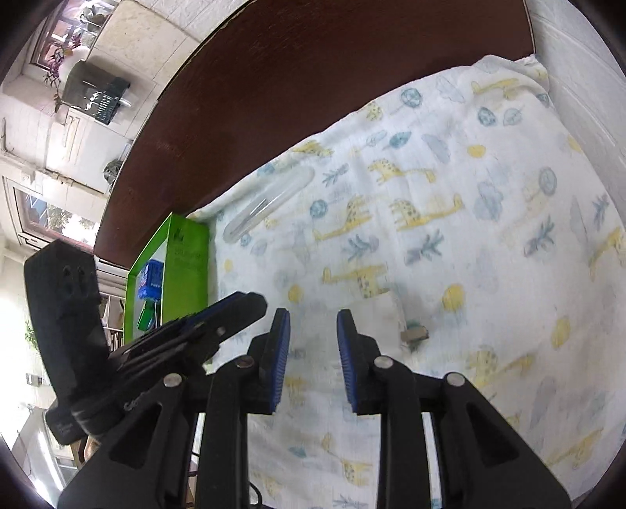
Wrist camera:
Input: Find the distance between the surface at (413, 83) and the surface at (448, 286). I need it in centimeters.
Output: ~19.0 cm
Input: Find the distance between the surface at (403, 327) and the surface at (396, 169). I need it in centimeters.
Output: ~13.0 cm
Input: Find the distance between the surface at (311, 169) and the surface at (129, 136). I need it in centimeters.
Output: ~87.5 cm
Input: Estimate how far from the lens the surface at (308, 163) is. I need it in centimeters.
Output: ~25.1 cm
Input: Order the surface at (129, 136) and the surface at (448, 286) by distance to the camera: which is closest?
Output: the surface at (448, 286)
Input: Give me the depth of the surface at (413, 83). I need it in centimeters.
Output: ~17.4 cm
